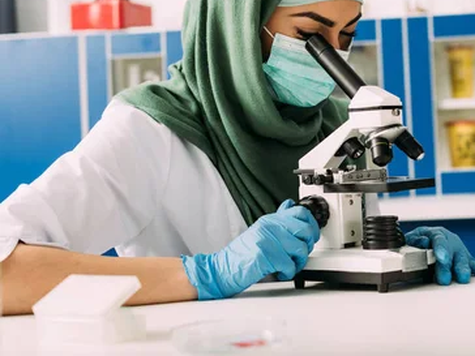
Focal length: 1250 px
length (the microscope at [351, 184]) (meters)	0.31
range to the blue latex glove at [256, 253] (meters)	1.50
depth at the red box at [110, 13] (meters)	3.50
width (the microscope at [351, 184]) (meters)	0.16
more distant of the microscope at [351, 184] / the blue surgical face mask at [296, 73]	blue surgical face mask
